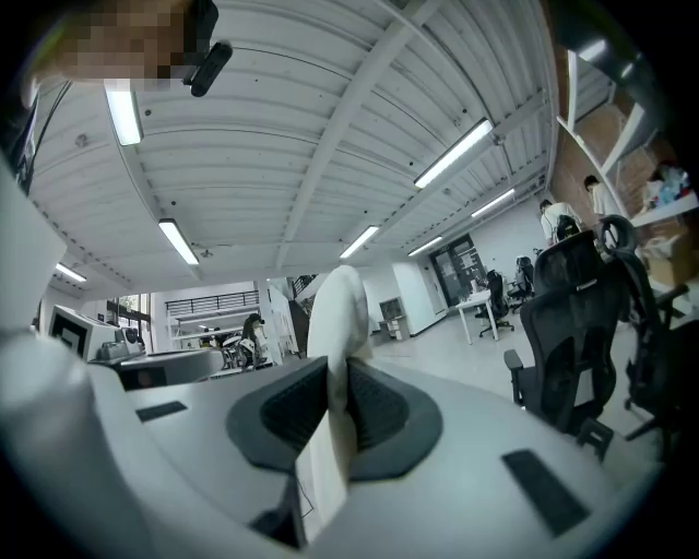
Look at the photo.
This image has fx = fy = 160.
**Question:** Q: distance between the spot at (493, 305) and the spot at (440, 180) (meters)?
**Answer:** approx. 2.283 m

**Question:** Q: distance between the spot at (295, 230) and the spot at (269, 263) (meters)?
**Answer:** approx. 1.773 m

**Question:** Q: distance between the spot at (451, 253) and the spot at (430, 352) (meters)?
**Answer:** approx. 3.469 m

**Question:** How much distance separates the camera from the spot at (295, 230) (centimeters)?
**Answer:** approx. 259.4 cm

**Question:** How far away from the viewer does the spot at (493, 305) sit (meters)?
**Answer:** approx. 2.202 m

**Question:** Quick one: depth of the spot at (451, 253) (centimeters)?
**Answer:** approx. 474.4 cm

